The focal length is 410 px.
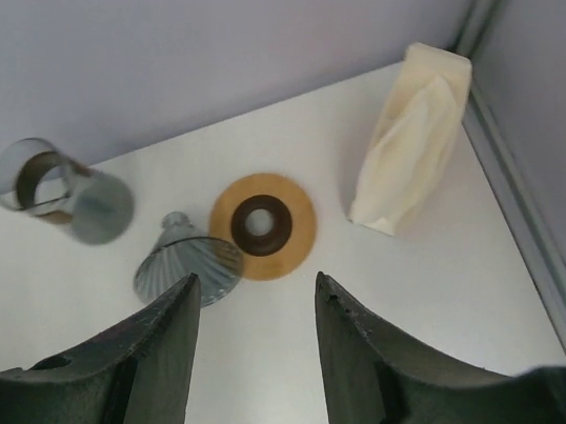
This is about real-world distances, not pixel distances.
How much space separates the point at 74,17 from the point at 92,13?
0.047 feet

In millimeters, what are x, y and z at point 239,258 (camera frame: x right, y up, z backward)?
(-47, -50, -441)

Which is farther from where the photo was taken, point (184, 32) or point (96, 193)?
point (96, 193)

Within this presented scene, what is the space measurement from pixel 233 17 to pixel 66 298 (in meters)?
0.36

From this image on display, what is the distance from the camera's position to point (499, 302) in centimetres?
41.0

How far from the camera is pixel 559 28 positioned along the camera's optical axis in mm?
357

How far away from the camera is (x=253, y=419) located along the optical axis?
0.41 m

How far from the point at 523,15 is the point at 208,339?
44.2cm

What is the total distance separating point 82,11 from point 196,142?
20.2 centimetres

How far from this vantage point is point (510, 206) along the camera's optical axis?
45.2 cm

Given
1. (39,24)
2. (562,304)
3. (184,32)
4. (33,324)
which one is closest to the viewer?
(39,24)

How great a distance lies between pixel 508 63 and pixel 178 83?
1.129ft

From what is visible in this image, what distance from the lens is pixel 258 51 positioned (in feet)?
1.38

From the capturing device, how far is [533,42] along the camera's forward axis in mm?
392

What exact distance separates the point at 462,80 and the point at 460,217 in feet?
0.50

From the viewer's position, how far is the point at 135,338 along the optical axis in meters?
0.09

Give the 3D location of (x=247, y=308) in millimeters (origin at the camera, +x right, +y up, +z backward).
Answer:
(-38, -104, -438)

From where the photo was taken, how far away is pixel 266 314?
1.425ft

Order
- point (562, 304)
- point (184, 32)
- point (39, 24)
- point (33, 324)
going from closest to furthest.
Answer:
point (39, 24), point (184, 32), point (562, 304), point (33, 324)

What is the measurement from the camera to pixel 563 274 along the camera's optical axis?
42.4cm

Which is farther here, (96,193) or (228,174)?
(228,174)

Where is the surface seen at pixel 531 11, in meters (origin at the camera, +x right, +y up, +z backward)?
(0.224, 0.181, -0.382)

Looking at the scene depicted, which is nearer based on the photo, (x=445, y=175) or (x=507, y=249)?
(x=507, y=249)
